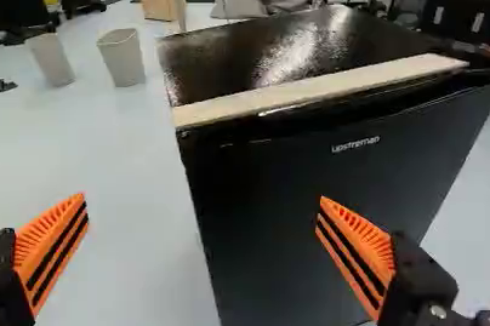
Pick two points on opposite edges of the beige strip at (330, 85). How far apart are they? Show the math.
Physical size ≈ 42.4 cm
Edge pixels: (174, 118), (457, 59)
Size in the image = √((457 − 174)² + (118 − 59)²) = 289 px
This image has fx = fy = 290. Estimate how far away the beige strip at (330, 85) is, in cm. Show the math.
Depth = focal length × physical size / size in the image = 290 × 42.4 / 289 = 42.5 cm
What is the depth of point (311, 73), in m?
0.443
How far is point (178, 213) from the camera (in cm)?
122.5
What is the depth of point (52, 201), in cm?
137.9
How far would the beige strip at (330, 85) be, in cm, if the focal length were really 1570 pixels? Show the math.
Depth = focal length × physical size / size in the image = 1570 × 42.4 / 289 = 230.3 cm
